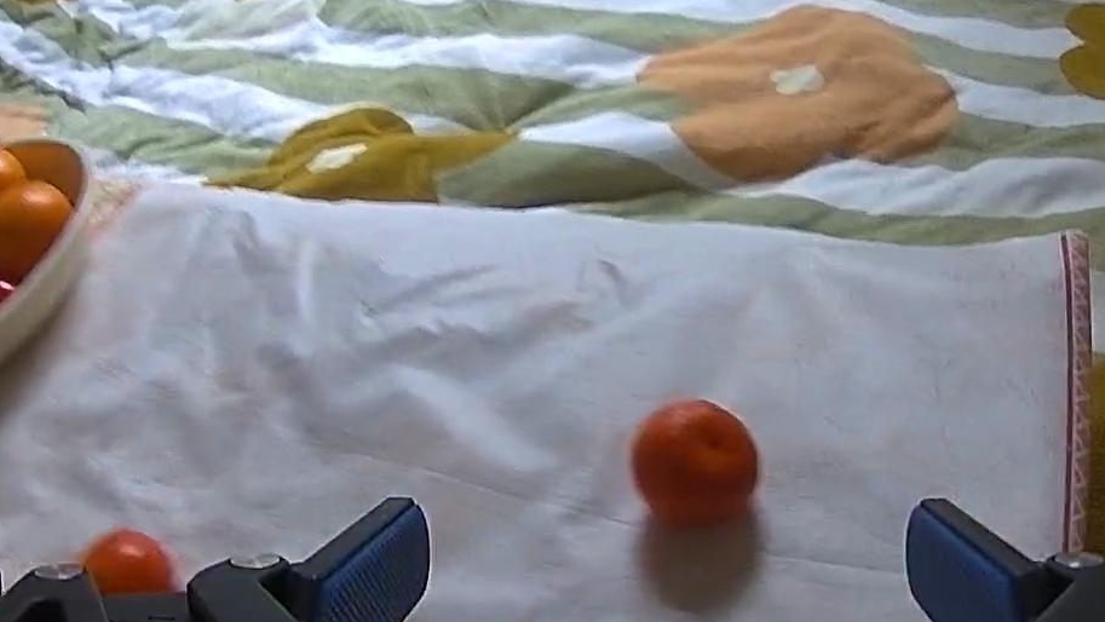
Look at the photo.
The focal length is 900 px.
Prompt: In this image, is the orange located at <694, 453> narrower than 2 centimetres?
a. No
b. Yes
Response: a

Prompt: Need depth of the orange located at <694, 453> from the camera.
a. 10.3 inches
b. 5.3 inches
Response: a

